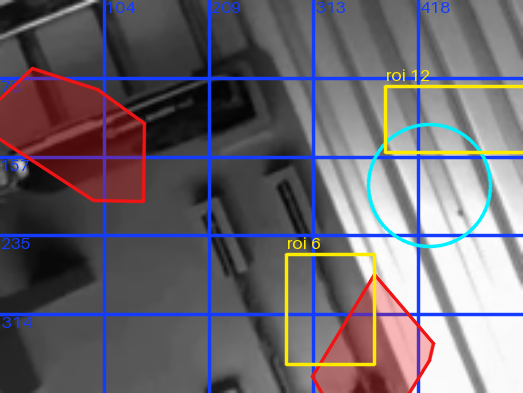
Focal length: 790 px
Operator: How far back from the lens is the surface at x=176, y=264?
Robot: 0.371 m
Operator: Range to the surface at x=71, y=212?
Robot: 0.374 m
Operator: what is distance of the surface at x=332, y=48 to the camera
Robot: 0.366 m
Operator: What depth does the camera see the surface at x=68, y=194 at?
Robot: 0.374 m
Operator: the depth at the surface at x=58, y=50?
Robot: 0.376 m
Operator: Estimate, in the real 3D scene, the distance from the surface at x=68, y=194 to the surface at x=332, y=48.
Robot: 0.140 m
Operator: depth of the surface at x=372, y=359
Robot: 0.368 m
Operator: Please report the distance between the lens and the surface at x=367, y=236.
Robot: 0.369 m
